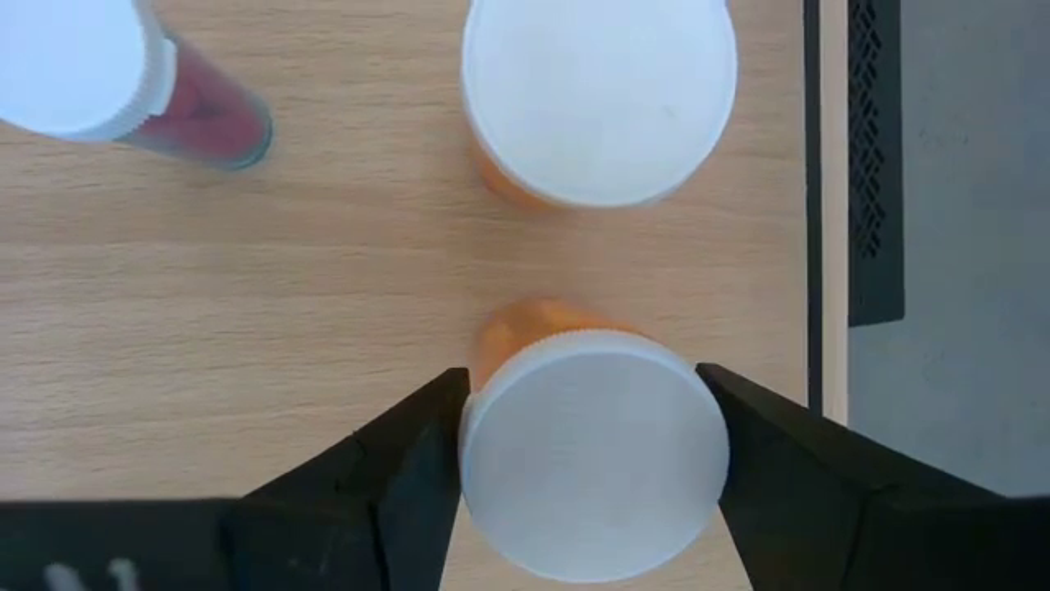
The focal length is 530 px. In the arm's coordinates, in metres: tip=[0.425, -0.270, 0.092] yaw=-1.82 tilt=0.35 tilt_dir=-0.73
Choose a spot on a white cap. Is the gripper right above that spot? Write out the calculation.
White cap: at (594, 457)
Going straight down, the gripper lands at: (582, 388)
Gap right in the image ≈ -0.005 m, ignoring height (the point only appears right of the landing spot because of the viewpoint)
Gap up in the image ≈ -0.004 m
Image right, in the arm's axes = (cos(yaw), sin(yaw)) = (cos(-1.82), sin(-1.82)) = (-0.247, -0.969)
Image up, in the arm's axes = (-sin(yaw), cos(yaw)) = (0.969, -0.247)
Move = gap right × image right + gap up × image up = -0.005 × (-0.247, -0.969) + (-0.004) × (0.969, -0.247) = (-0.003, 0.006) m
Goal = tip + move = (0.425, -0.270) + (-0.003, 0.006) = (0.422, -0.264) m
Distance to move = √((-0.003)² + 0.006²) = 0.007 m
Lined up (within 0.02 m)? 0.007 < 0.02, so yes
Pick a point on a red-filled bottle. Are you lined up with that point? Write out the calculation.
Red-filled bottle: at (125, 82)
Going straight down, the gripper lands at: (582, 388)
Gap right in the image ≈ -0.075 m
Gap up in the image ≈ 0.051 m
Image right, in the arm's axes = (cos(yaw), sin(yaw)) = (cos(-1.82), sin(-1.82)) = (-0.247, -0.969)
Image up, in the arm's axes = (-sin(yaw), cos(yaw)) = (0.969, -0.247)
Move = gap right × image right + gap up × image up = -0.075 × (-0.247, -0.969) + 0.051 × (0.969, -0.247) = (0.068, 0.060) m
Goal = tip + move = (0.425, -0.270) + (0.068, 0.060) = (0.493, -0.210) m
Distance to move = √(0.068² + 0.060²) = 0.091 m
Lined up (within 0.02 m)? 0.091 ≥ 0.02, so no
